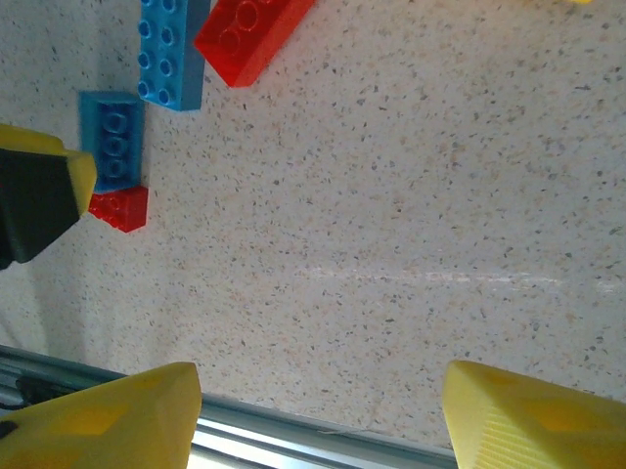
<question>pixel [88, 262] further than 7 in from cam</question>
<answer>Yep</answer>
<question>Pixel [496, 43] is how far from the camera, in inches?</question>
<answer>6.5 in</answer>
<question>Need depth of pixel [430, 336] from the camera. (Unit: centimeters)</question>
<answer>23.1 cm</answer>
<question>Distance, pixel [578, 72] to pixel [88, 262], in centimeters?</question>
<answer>38.2 cm</answer>
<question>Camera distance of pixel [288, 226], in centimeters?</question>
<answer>24.5 cm</answer>
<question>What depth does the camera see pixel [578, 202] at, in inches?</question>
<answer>6.9 in</answer>
